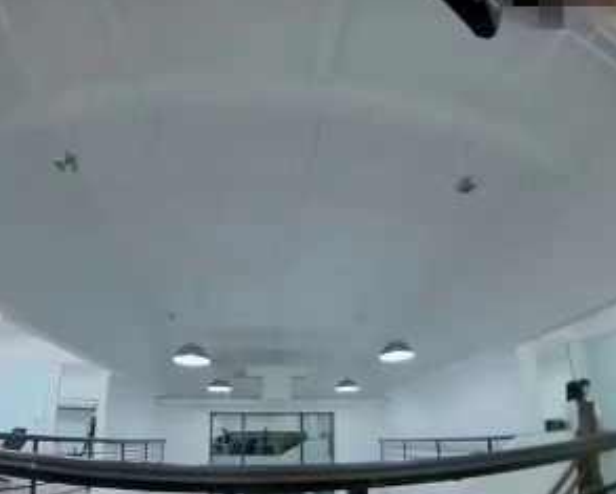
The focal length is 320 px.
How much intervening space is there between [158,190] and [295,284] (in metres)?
2.62

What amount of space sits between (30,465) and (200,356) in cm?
378.3

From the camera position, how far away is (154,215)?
12.386ft

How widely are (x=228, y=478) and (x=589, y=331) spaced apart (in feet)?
19.32

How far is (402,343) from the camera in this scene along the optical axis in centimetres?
468.2

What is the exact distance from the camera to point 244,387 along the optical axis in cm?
728.3

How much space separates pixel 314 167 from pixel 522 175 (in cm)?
231.0

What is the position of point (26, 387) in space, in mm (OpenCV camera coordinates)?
(-5505, 2267, 4421)

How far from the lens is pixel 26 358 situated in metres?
4.79

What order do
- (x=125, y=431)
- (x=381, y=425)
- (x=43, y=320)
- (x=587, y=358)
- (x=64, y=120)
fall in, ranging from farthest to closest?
(x=381, y=425) > (x=125, y=431) > (x=587, y=358) > (x=43, y=320) > (x=64, y=120)

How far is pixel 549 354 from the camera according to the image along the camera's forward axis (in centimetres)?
443.9

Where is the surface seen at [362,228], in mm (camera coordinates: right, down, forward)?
(702, -255, 4209)

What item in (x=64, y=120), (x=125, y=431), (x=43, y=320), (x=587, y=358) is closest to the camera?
(x=64, y=120)

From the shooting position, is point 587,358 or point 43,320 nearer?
point 43,320

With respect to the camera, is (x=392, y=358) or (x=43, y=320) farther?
(x=392, y=358)

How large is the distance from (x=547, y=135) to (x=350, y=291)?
3.59m

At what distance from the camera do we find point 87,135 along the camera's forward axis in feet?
9.10

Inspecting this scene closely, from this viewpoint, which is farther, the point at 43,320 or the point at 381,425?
the point at 381,425

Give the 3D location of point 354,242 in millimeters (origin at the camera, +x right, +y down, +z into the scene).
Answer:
(629, -67, 4425)

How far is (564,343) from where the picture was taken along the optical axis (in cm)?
442.4

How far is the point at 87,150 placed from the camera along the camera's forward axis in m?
2.89

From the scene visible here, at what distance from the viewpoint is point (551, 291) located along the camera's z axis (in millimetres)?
3382

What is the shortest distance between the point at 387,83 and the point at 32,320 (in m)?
4.36
